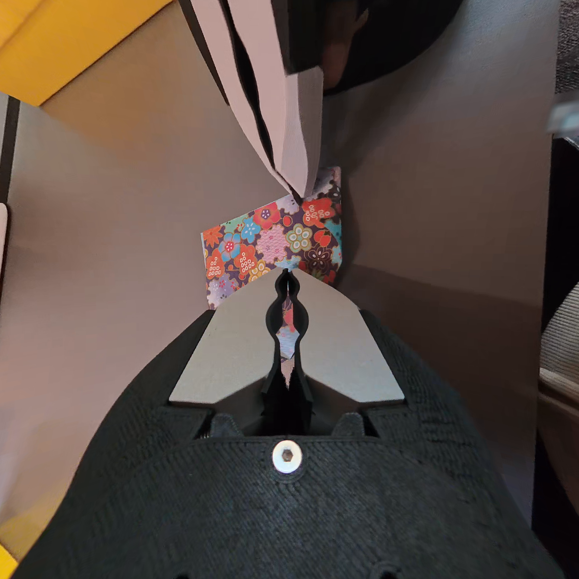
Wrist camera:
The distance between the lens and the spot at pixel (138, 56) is 23.3 centimetres.
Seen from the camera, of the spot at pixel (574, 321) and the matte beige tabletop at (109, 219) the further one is the matte beige tabletop at (109, 219).
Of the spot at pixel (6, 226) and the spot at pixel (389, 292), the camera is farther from the spot at pixel (6, 226).
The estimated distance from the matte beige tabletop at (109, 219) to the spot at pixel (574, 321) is 32.7 centimetres.
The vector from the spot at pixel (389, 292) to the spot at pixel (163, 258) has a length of 17.3 centimetres.
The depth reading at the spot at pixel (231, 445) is 5.1 centimetres.
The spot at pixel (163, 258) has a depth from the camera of 19.8 centimetres.
